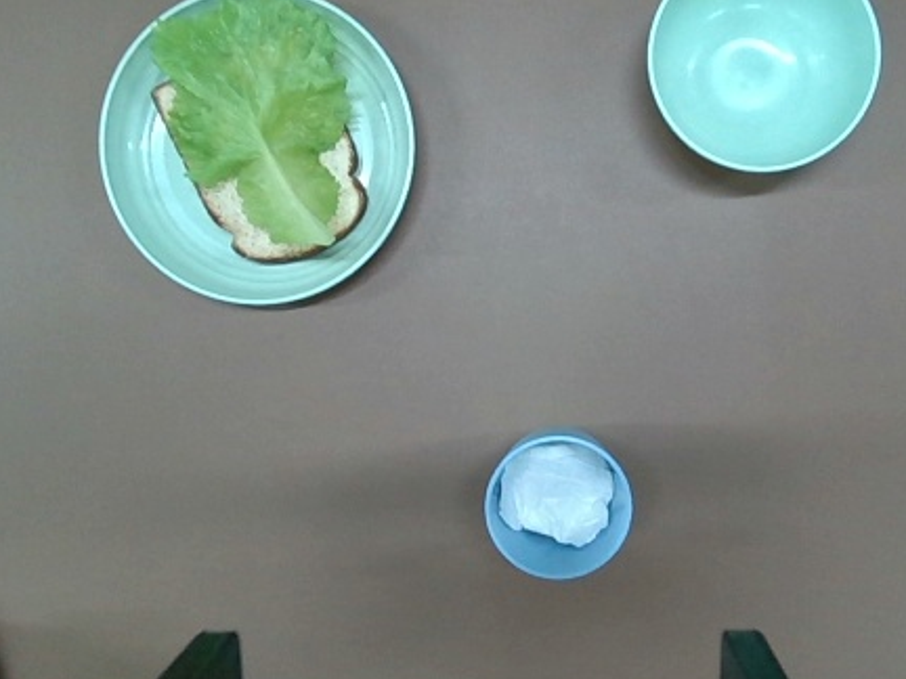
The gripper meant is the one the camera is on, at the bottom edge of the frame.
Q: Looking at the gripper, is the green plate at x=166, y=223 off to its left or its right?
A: Left
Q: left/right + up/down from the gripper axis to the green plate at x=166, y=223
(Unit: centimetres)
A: Left 22.8 cm; up 10.7 cm
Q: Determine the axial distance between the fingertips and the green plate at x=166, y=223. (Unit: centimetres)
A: 36.8 cm
